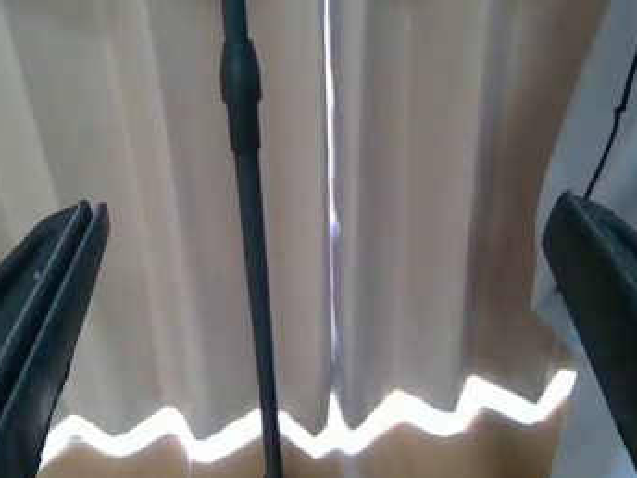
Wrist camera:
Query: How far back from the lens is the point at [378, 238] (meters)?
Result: ~0.942 meters
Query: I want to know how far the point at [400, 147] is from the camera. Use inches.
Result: ~34.0 inches
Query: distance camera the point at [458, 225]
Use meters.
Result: ~0.938 meters
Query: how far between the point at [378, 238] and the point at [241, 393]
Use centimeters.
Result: ~41.8 centimeters
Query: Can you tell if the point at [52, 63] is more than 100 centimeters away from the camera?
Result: No
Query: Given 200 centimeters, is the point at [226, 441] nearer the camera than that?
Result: Yes
